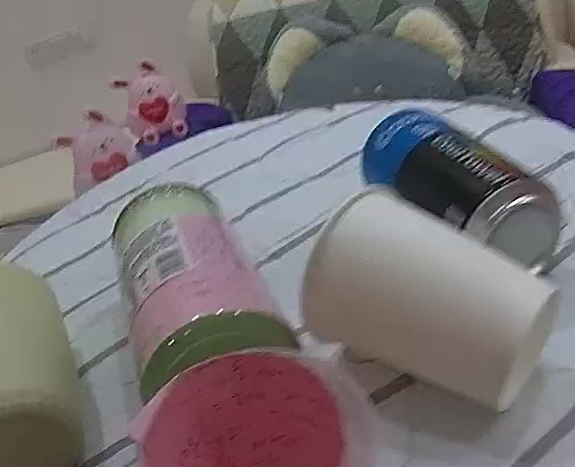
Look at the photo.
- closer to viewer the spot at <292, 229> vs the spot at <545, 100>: spot at <292, 229>
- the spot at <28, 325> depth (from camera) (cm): 22.9
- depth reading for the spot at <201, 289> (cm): 20.2
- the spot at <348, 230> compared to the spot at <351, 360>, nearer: spot at <348, 230>
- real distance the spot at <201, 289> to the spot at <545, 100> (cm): 83.9
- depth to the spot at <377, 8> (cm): 98.9
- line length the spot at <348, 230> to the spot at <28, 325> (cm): 15.1
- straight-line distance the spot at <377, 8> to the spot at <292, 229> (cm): 80.6
